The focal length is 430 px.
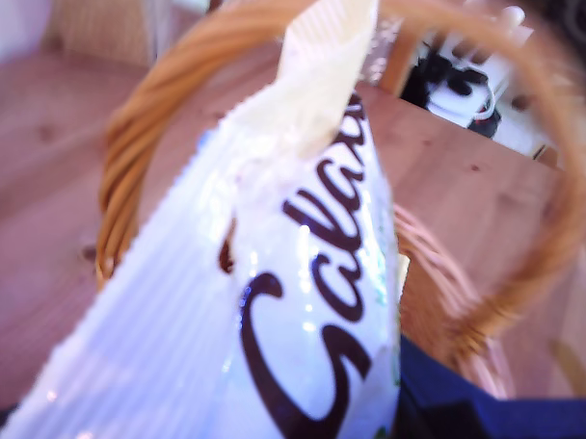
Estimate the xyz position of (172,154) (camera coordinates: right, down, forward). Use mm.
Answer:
(-124, -67, 450)

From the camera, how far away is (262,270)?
0.285 feet

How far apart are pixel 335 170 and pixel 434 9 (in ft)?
0.194

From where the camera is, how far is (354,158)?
10.3 centimetres

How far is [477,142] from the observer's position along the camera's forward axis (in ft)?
1.736

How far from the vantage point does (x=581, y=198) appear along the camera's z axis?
145 mm

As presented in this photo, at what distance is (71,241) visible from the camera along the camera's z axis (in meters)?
0.360

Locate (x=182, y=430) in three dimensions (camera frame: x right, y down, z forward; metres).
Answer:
(-0.015, 0.029, 0.060)

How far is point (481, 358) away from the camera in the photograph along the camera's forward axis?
0.201 metres

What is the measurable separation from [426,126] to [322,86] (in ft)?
1.538

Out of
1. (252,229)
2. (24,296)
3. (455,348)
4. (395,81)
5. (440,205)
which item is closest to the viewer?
(252,229)

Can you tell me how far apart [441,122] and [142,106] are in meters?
0.480

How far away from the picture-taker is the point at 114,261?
0.172 meters

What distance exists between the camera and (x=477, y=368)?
199mm

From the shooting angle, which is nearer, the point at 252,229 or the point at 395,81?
the point at 252,229

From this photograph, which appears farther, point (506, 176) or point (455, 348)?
point (506, 176)

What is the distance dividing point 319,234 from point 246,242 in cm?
1.5

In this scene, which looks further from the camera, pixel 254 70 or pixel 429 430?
pixel 254 70

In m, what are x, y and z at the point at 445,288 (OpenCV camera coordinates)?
(0.082, 0.037, 0.232)

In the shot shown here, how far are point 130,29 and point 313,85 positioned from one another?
467 millimetres

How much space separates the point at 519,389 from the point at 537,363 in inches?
1.23

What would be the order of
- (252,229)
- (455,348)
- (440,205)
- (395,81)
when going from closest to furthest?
(252,229) < (455,348) < (440,205) < (395,81)

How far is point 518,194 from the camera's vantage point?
469 mm
